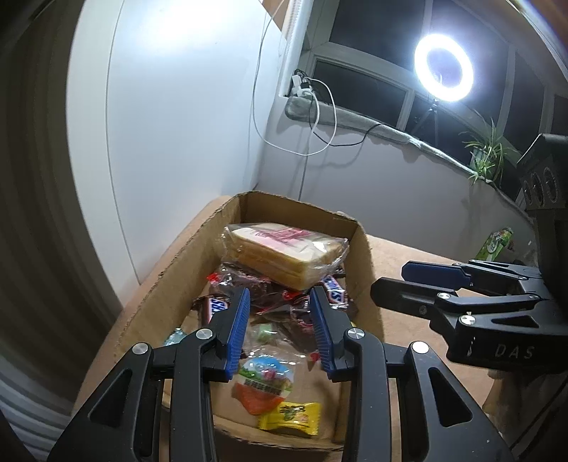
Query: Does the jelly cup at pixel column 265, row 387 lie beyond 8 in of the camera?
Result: No.
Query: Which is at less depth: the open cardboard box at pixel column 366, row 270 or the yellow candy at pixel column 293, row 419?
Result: The yellow candy.
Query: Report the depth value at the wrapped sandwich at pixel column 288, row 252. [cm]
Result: 18.8 cm.
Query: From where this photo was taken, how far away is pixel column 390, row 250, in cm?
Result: 34.6 cm.
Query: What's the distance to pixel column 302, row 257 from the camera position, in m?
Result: 0.183 m.
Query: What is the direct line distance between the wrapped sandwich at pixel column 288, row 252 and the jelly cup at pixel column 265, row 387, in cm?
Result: 11.2 cm.
